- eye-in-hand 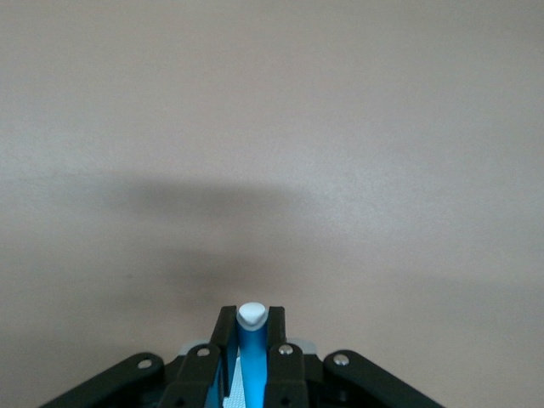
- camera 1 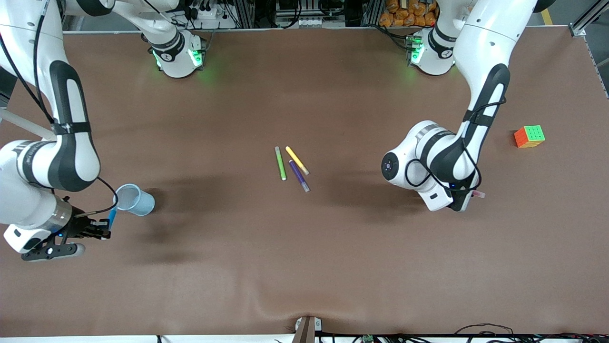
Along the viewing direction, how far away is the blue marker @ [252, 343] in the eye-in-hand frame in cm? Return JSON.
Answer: {"answer_cm": 14.5}
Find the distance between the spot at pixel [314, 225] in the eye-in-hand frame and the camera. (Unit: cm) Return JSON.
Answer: {"answer_cm": 32.2}
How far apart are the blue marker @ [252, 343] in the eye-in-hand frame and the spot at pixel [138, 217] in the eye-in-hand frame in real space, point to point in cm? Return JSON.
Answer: {"answer_cm": 22.6}
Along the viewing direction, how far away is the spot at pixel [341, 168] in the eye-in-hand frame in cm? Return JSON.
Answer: {"answer_cm": 32.0}
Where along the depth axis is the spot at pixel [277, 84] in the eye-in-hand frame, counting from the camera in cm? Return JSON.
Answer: {"answer_cm": 31.9}
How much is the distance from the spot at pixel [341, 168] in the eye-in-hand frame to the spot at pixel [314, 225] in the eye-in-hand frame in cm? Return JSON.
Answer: {"answer_cm": 6.1}
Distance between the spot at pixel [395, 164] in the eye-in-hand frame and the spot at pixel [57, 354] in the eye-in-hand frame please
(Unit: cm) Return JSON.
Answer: {"answer_cm": 38.8}
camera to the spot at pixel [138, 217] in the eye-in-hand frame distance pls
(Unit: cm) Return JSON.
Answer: {"answer_cm": 32.6}
